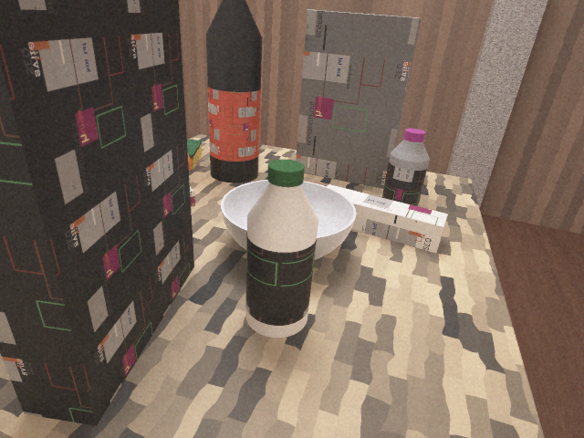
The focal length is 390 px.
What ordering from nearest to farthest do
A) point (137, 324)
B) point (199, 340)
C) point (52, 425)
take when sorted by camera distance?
point (52, 425), point (137, 324), point (199, 340)

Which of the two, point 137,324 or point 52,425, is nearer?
point 52,425

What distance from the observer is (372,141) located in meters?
0.675

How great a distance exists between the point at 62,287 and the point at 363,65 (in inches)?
21.92

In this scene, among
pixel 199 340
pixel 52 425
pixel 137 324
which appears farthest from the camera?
pixel 199 340

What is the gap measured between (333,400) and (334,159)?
480 millimetres

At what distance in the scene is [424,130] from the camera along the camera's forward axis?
8.474ft

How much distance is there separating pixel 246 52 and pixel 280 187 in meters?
0.364

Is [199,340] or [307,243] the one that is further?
[199,340]

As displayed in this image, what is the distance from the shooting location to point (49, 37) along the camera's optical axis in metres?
0.189

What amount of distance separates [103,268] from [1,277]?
0.055m

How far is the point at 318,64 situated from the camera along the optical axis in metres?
0.650

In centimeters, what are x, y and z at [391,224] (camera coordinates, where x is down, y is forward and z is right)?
(0.7, 52.8, 13.6)

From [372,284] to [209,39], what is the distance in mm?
436

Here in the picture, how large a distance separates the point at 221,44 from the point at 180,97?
0.890 feet

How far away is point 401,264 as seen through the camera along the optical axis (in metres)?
0.488

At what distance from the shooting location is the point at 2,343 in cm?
24.7

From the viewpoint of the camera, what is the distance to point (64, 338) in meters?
0.237

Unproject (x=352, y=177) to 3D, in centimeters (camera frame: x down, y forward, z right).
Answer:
(-7.7, 71.5, 11.3)

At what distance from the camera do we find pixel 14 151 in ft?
0.597

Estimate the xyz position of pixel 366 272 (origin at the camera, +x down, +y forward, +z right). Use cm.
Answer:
(6.5, 46.7, 9.1)

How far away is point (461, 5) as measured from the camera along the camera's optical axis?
222.9 centimetres

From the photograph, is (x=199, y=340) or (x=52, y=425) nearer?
(x=52, y=425)
